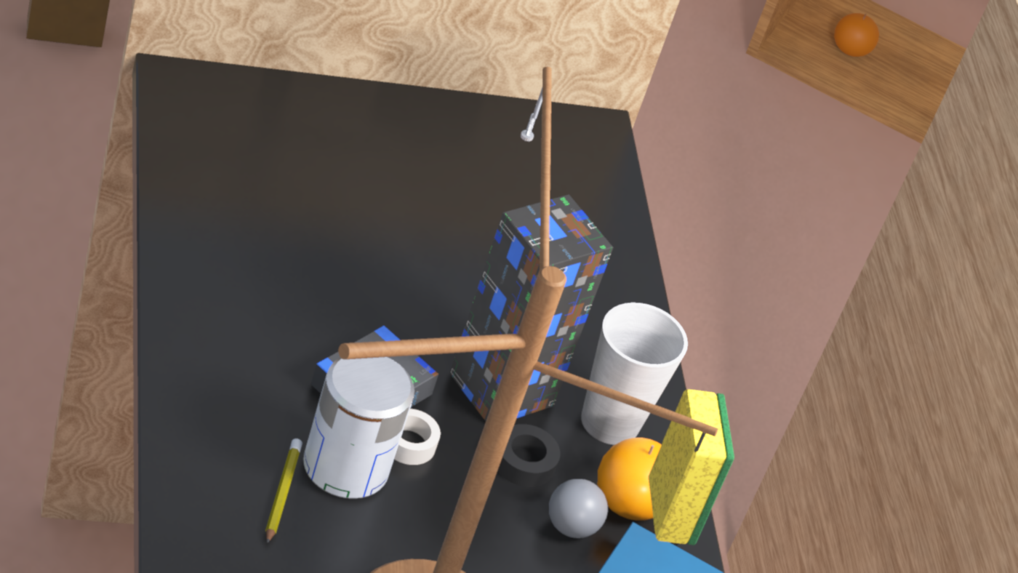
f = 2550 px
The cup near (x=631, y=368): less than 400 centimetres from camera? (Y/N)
Y
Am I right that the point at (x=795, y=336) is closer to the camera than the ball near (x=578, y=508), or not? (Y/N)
N
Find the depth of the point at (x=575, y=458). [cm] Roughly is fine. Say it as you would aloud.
Two hundred twenty-five centimetres
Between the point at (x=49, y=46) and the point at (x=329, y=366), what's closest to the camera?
The point at (x=329, y=366)
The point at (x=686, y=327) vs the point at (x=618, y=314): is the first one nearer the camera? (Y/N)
N
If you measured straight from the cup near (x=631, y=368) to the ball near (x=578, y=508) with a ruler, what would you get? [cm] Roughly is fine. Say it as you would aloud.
Thirteen centimetres
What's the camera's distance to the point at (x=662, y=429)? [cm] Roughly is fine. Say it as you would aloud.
Two hundred thirty centimetres
